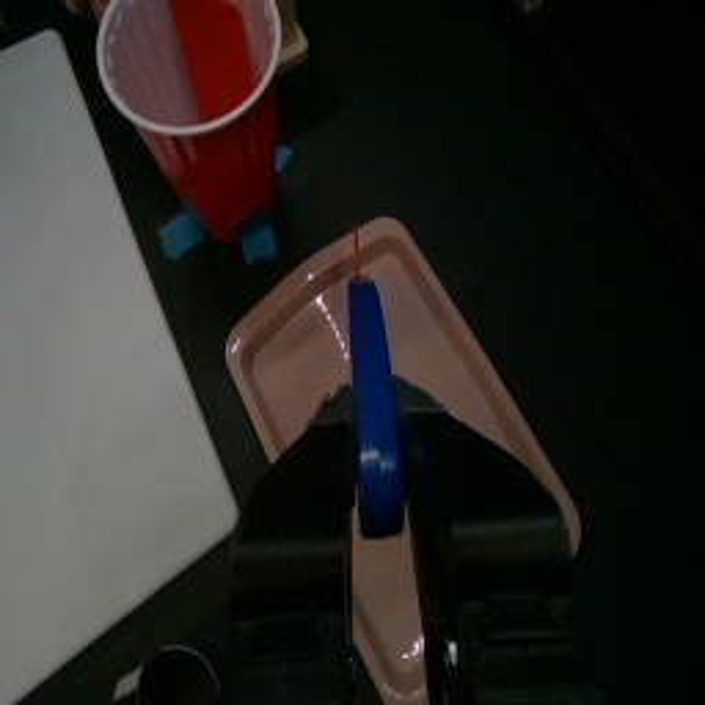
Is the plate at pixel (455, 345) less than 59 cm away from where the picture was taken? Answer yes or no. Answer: Yes.
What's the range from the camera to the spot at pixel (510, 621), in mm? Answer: It's about 70 mm away.
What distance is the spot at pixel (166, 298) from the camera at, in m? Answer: Somewhere near 0.307 m.
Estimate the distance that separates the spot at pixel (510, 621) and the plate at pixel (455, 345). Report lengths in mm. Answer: 240 mm or so.
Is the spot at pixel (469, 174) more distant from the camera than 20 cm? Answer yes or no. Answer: Yes.
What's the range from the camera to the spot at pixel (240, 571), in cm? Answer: Roughly 7.1 cm.
